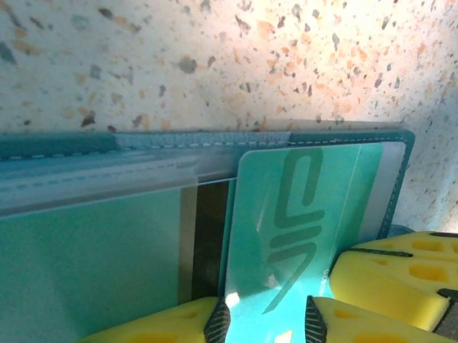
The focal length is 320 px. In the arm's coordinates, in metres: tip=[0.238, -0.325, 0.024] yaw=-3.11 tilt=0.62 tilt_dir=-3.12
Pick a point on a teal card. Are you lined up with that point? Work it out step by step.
Teal card: at (303, 198)
Spot straight below the gripper: (251, 296)
Gap right in the image ≈ 0.020 m
Gap up in the image ≈ 0.028 m
Image right, in the arm's axes = (cos(yaw), sin(yaw)) = (cos(-3.11), sin(-3.11)) = (-1.000, -0.032)
Image up, in the arm's axes = (-sin(yaw), cos(yaw)) = (0.032, -1.000)
Move = gap right × image right + gap up × image up = 0.020 × (-1.000, -0.032) + 0.028 × (0.032, -1.000) = (-0.019, -0.029) m
Target = tip + move = (0.238, -0.325) + (-0.019, -0.029) = (0.219, -0.354) m
Length of the move = √((-0.019)² + (-0.029)²) = 0.035 m
Lined up (within 0.02 m)? 0.035 ≥ 0.02, so no
